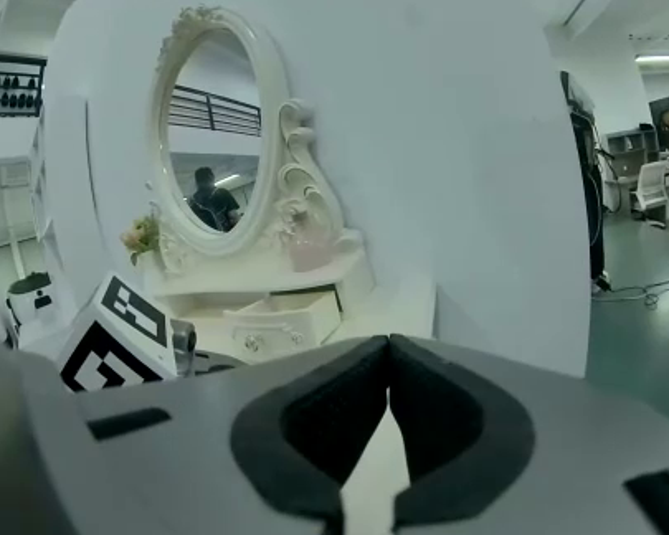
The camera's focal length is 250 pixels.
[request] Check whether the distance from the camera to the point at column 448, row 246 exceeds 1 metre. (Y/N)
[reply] N
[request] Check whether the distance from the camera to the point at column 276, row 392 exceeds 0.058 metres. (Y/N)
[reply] Y
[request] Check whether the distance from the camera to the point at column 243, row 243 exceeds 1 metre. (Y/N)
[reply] N
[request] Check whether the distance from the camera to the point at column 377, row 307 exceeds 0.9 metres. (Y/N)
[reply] N
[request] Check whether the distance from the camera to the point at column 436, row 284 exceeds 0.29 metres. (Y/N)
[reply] Y
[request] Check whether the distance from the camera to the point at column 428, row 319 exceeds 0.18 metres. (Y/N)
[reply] Y
